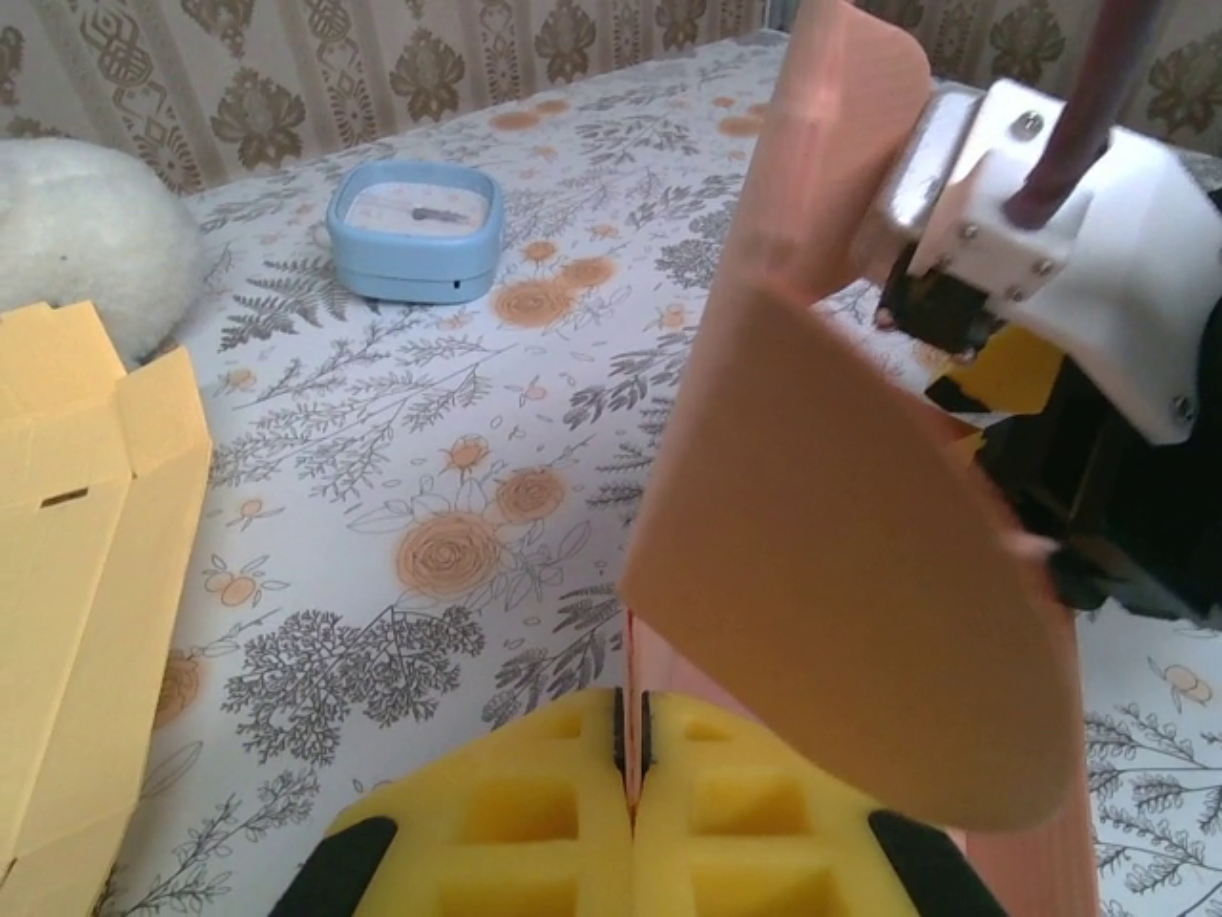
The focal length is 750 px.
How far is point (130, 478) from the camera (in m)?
0.29
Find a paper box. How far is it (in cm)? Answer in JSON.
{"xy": [104, 447], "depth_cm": 30.2}
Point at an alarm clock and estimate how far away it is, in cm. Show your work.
Pixel: (417, 228)
Opposite edges: (329, 232), (503, 232)
Span in the image = 503 - 329 = 174 px
True span ≈ 8.9 cm
Distance = focal length * true span / span in the image = 750 * 8.9 / 174 = 38.4 cm
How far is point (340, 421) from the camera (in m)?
0.34
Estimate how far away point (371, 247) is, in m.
0.38
